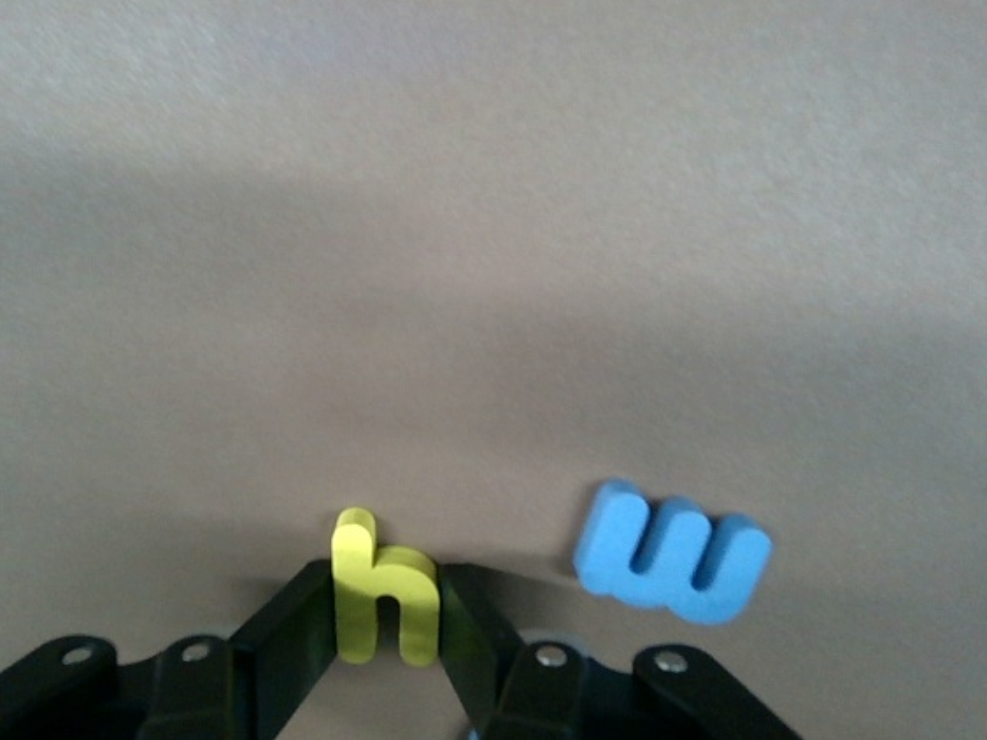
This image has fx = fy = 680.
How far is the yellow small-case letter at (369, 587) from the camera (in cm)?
14.4
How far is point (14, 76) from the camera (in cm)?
13.2
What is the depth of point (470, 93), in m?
0.13
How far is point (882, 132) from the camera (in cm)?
13.1
